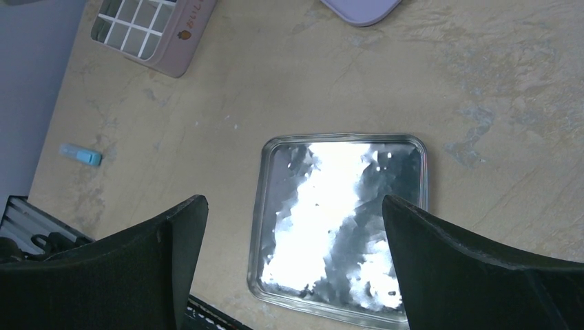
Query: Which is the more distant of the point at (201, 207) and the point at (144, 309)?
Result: point at (201, 207)
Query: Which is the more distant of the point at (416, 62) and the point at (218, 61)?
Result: point at (218, 61)
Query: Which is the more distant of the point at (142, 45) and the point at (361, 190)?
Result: point at (142, 45)
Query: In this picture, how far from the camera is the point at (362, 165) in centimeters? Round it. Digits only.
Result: 31
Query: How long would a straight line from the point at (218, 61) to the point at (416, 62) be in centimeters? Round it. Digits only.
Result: 27
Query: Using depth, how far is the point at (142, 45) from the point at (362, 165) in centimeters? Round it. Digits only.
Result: 37
